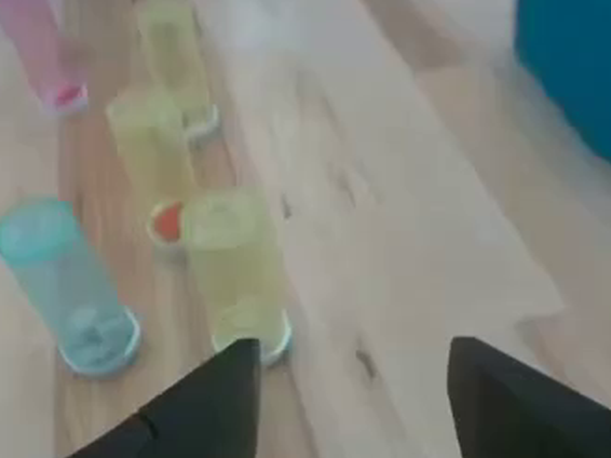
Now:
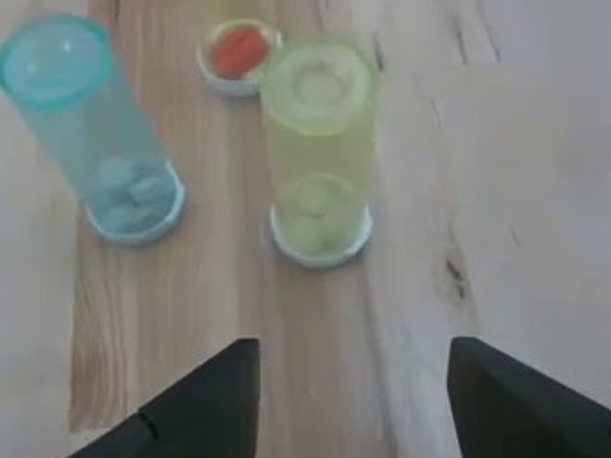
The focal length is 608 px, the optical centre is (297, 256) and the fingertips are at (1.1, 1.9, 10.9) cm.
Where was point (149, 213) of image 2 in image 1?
[113, 347]
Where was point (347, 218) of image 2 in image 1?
[271, 327]
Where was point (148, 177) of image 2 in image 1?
[110, 319]
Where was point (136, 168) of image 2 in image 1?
[101, 313]
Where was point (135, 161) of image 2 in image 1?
[99, 308]
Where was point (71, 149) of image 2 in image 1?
[48, 296]
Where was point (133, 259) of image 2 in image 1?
[101, 390]
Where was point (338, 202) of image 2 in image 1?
[262, 317]
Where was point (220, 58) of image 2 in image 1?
[162, 228]
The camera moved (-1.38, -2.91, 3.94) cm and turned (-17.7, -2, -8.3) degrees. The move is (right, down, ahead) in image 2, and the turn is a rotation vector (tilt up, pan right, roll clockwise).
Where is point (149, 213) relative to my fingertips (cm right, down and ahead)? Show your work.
In image 1: (113, 347)
Lens distortion: small
With the camera's turn undone = (113, 347) rotated by (17.7, 2, 8.3) degrees = (137, 132)
Parallax in y = 132 - 213 = -81 px
Pixels from centre = 132 - 256 = -124 px
Depth = (focal length * move down - pixels from centre * move ahead) / parallax = (608 * (-2.91) - (-124) * 3.94) / (-81) = (-1769.28 - (-488.56)) / (-81) = -1280.72 / (-81) = 15.8 cm
Right of the camera = (x - centre x) * depth / focal length = (149 - 297) * 15.8 / 608 = -3.8 cm
Down from the camera = (y - centre y) * depth / focal length = (213 - 256) * 15.8 / 608 = -1.1 cm
From the fingertips = (right, down, depth) - fingertips = (-3.8, -1.1, 15.8) - (1.1, 1.9, 10.9) = (-4.9, -3.0, 4.9) cm
Between the fingers? no
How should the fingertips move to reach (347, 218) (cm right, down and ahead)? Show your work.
In image 1: (271, 327)
Lens distortion: small
With the camera's turn undone = (271, 327) rotated by (17.7, 2, 8.3) degrees = (296, 135)
Parallax in y = 135 - 218 = -83 px
Pixels from centre = 135 - 256 = -121 px
Depth = (focal length * move down - pixels from centre * move ahead) / parallax = (608 * (-2.91) - (-121) * 3.94) / (-83) = (-1769.28 - (-476.74)) / (-83) = -1292.54 / (-83) = 15.6 cm
Right of the camera = (x - centre x) * depth / focal length = (347 - 297) * 15.6 / 608 = 1.3 cm
Down from the camera = (y - centre y) * depth / focal length = (218 - 256) * 15.6 / 608 = -1.0 cm
From the fingertips = (right, down, depth) - fingertips = (1.3, -1.0, 15.6) - (1.1, 1.9, 10.9) = (0.2, -2.9, 4.7) cm
Between the fingers? no
